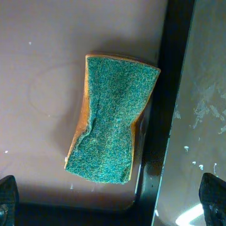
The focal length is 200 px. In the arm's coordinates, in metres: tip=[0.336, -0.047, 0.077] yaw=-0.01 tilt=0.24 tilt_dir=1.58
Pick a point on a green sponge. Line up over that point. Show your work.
Green sponge: at (110, 119)
Spot straight below the gripper: (110, 143)
Gap right in the image ≈ 0.000 m
Gap up in the image ≈ 0.018 m
Image right, in the arm's axes = (cos(yaw), sin(yaw)) = (cos(-0.01), sin(-0.01)) = (1.000, -0.010)
Image up, in the arm's axes = (-sin(yaw), cos(yaw)) = (0.010, 1.000)
Move = gap right × image right + gap up × image up = 0.000 × (1.000, -0.010) + 0.018 × (0.010, 1.000) = (0.000, 0.018) m
Goal = tip + move = (0.336, -0.047) + (0.000, 0.018) = (0.336, -0.029) m
Distance to move = √(0.000² + 0.018²) = 0.018 m
Already lined up (within 0.02 m)? 0.018 < 0.02, so yes
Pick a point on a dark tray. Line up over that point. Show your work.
Dark tray: at (167, 94)
Spot straight below the gripper: (110, 143)
Gap right in the image ≈ 0.043 m
Gap up in the image ≈ 0.035 m
Image right, in the arm's axes = (cos(yaw), sin(yaw)) = (cos(-0.01), sin(-0.01)) = (1.000, -0.010)
Image up, in the arm's axes = (-sin(yaw), cos(yaw)) = (0.010, 1.000)
Move = gap right × image right + gap up × image up = 0.043 × (1.000, -0.010) + 0.035 × (0.010, 1.000) = (0.043, 0.035) m
Goal = tip + move = (0.336, -0.047) + (0.043, 0.035) = (0.379, -0.012) m
Distance to move = √(0.043² + 0.035²) = 0.055 m
Already lined up (within 0.02 m)? 0.055 ≥ 0.02, so no
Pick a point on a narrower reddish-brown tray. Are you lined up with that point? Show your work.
Narrower reddish-brown tray: at (3, 94)
Spot straight below the gripper: (110, 143)
Gap right in the image ≈ -0.089 m
Gap up in the image ≈ 0.032 m
Image right, in the arm's axes = (cos(yaw), sin(yaw)) = (cos(-0.01), sin(-0.01)) = (1.000, -0.010)
Image up, in the arm's axes = (-sin(yaw), cos(yaw)) = (0.010, 1.000)
Move = gap right × image right + gap up × image up = -0.089 × (1.000, -0.010) + 0.032 × (0.010, 1.000) = (-0.089, 0.033) m
Goal = tip + move = (0.336, -0.047) + (-0.089, 0.033) = (0.247, -0.014) m
Distance to move = √((-0.089)² + 0.033²) = 0.095 m
Lined up (within 0.02 m)? 0.095 ≥ 0.02, so no
